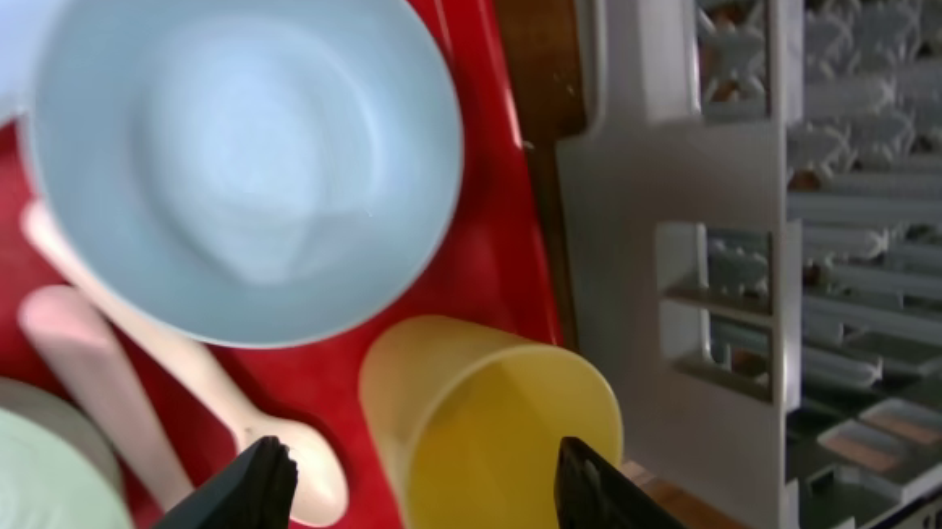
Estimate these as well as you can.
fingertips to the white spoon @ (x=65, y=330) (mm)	149
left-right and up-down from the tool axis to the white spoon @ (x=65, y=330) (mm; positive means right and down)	[-123, 23]
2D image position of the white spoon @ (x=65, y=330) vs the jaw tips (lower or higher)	higher
